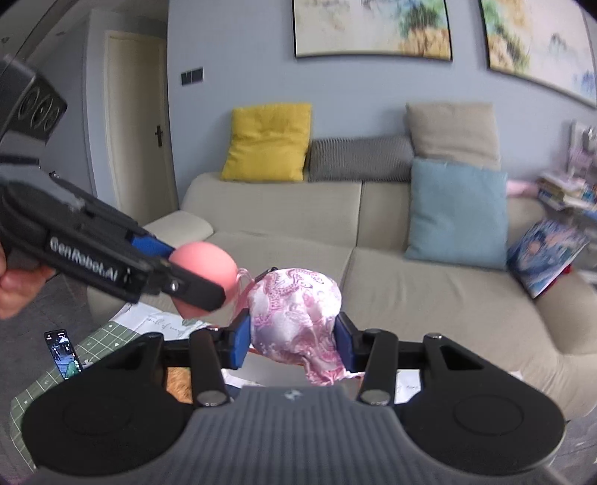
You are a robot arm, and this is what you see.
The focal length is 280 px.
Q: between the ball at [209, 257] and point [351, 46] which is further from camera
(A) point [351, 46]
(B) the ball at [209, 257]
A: (A) point [351, 46]
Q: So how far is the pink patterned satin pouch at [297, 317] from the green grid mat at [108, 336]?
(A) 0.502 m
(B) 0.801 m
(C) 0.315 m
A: (B) 0.801 m
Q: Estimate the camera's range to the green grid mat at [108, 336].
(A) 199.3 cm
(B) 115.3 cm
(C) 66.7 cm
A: (C) 66.7 cm
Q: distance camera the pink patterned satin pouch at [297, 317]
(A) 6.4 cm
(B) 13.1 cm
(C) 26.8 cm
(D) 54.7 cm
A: (B) 13.1 cm
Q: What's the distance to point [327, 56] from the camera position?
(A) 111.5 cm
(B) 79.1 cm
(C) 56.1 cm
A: (A) 111.5 cm
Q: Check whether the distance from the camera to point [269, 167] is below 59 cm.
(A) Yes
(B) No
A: (B) No
